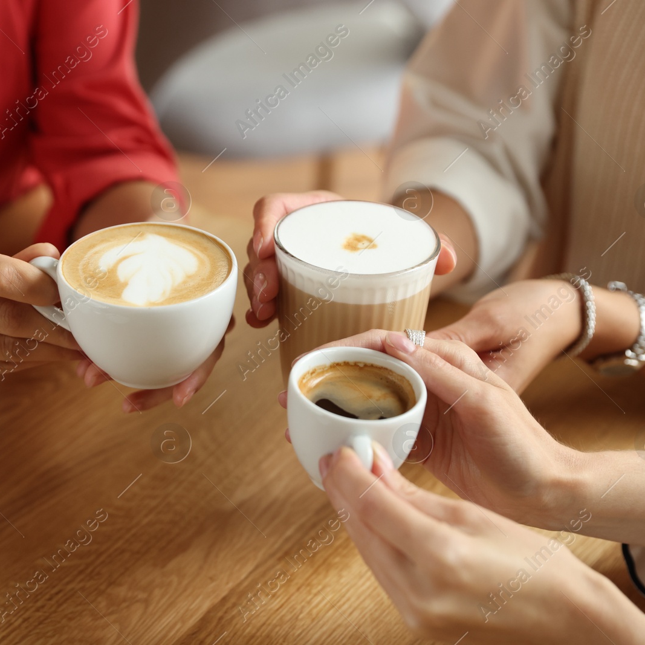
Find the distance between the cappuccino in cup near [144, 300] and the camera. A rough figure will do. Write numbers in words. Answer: twenty inches
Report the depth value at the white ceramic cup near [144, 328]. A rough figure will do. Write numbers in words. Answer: nineteen inches
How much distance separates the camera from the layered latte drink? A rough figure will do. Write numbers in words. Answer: twenty-one inches
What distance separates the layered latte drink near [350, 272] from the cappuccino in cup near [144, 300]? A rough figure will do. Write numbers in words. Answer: four inches
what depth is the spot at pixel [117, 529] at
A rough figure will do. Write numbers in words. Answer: twenty-one inches
